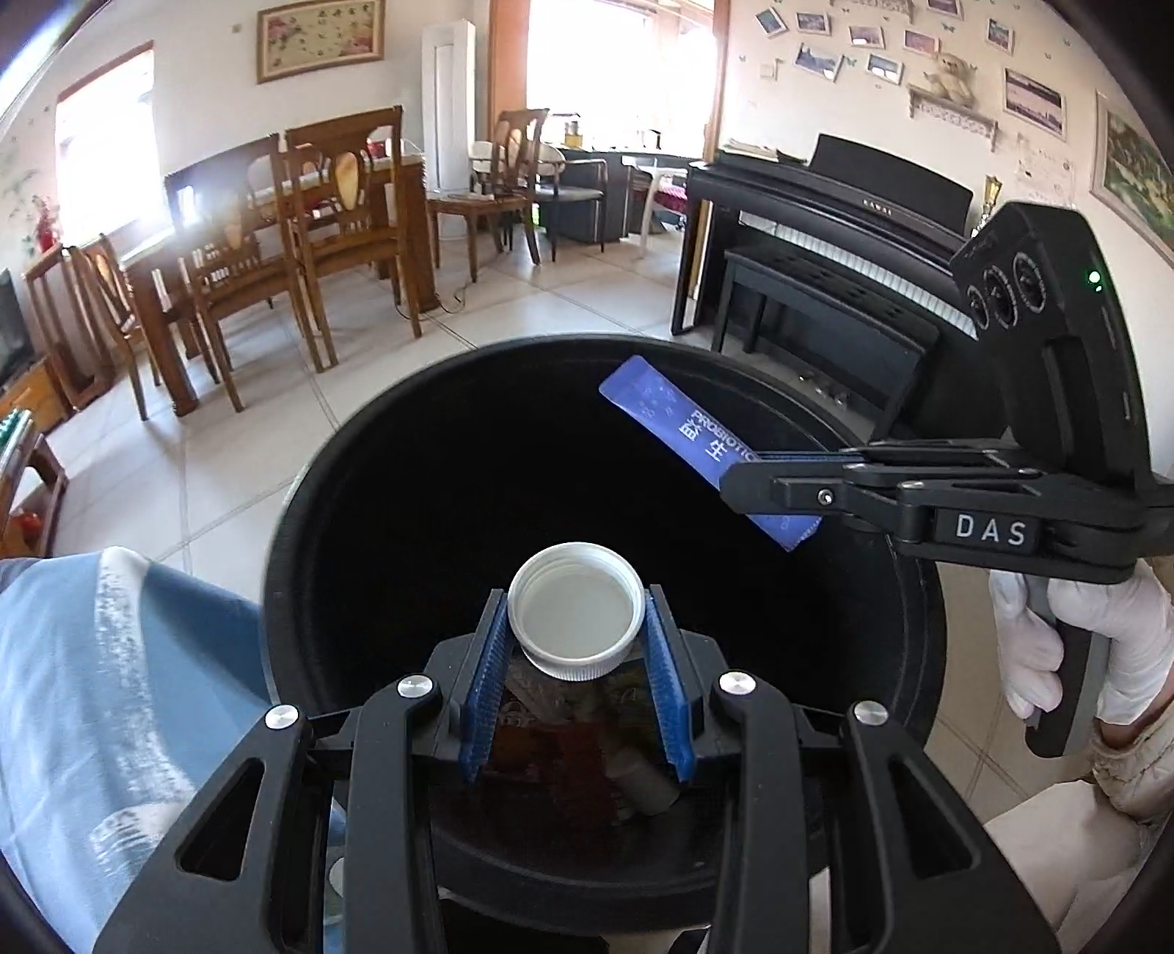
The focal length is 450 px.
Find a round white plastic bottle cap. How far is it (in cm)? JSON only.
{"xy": [574, 621], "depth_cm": 11.8}
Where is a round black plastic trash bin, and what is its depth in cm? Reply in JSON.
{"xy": [309, 514], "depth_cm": 15.5}
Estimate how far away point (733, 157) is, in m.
1.350
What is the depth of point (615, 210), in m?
2.898
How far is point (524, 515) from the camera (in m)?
0.276
